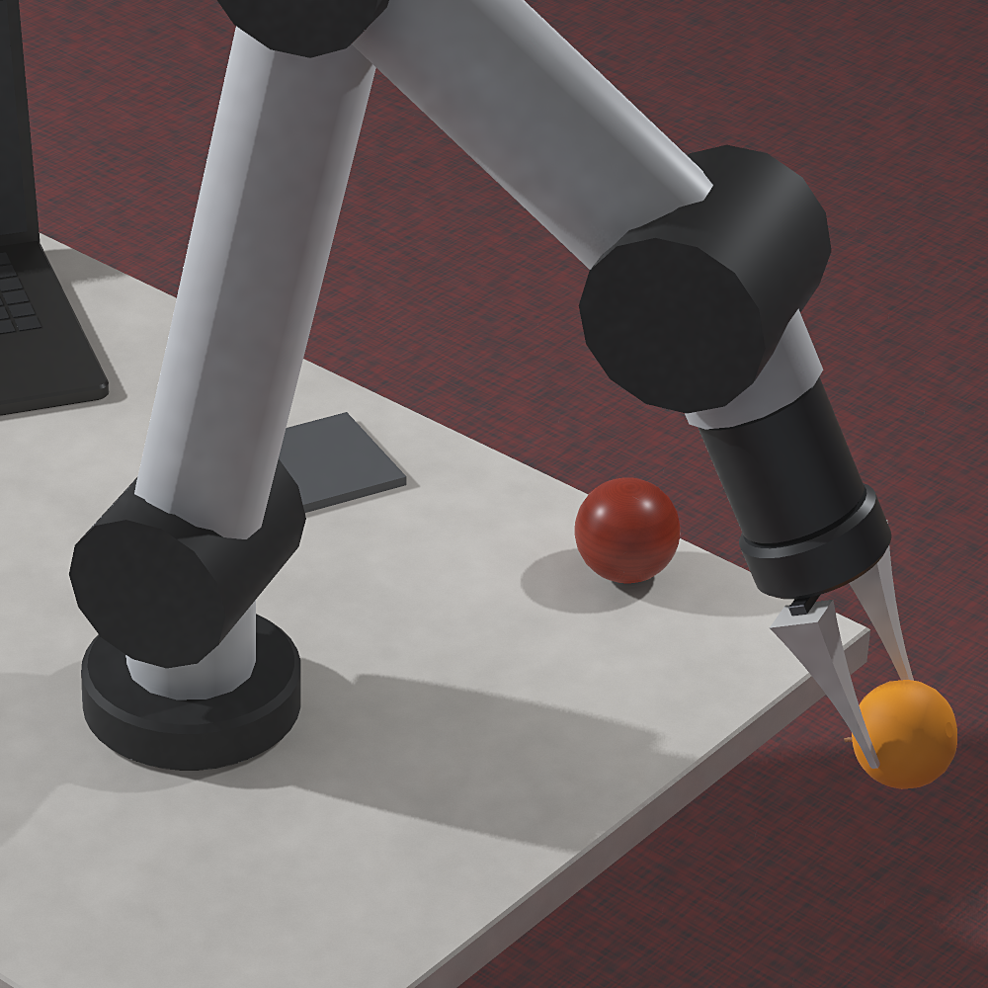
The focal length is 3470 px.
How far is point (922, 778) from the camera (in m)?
1.927
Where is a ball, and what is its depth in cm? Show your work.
Pixel: (627, 530)
Endpoints: (589, 493), (664, 567)
Span in pixels = sqrt((664 - 589)^2 + (567 - 493)^2) = 105 px
Physical span ≈ 6.8 cm
Depth = focal length * physical span / span in pixels = 3470 * 6.8 / 105 = 224.7 cm
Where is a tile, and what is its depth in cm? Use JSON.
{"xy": [336, 462], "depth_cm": 236.8}
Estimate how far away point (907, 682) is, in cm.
193.9
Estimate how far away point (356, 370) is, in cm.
405.1
